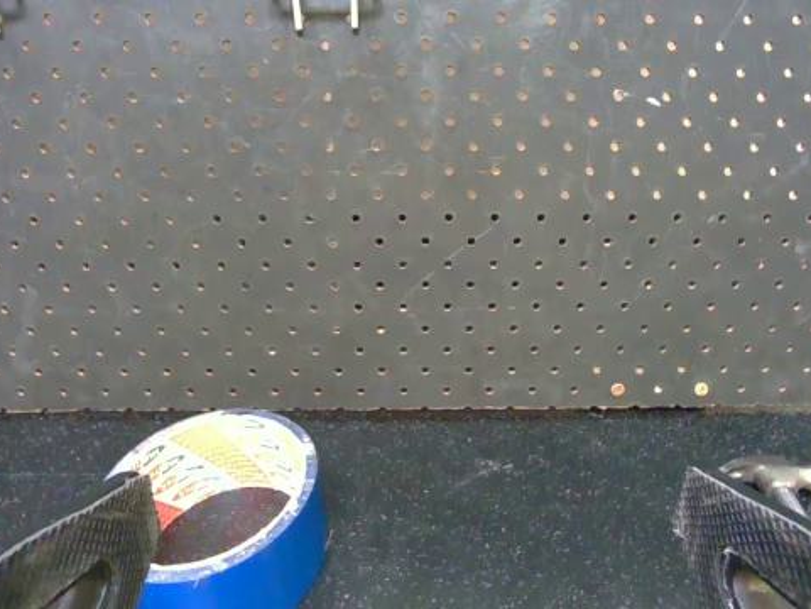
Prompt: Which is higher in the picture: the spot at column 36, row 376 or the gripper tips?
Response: The spot at column 36, row 376 is higher in the picture.

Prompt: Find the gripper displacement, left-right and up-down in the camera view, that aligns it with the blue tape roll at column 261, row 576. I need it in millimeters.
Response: The offset is 62 millimeters left and 116 millimeters down.

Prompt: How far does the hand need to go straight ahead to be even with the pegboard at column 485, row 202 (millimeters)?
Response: The pegboard at column 485, row 202 is 221 millimeters ahead.

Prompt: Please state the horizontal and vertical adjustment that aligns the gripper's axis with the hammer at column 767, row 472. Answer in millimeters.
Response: To line the gripper up with the hammer at column 767, row 472 in its own frame, it should move 173 millimeters right and 129 millimeters down.

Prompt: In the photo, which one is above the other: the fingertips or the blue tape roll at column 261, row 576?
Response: The fingertips appear above the blue tape roll at column 261, row 576 in the photo.

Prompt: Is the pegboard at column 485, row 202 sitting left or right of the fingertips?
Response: Right, no doubt.

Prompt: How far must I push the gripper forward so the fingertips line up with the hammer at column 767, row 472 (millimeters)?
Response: Around 134 millimeters forward.

